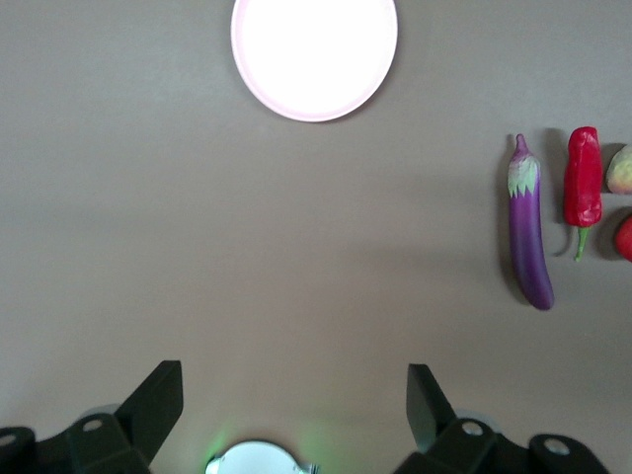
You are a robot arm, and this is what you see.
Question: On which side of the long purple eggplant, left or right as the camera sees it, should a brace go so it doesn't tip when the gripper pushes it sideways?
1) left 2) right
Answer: 2

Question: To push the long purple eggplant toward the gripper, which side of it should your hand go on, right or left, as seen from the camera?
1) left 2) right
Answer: 2

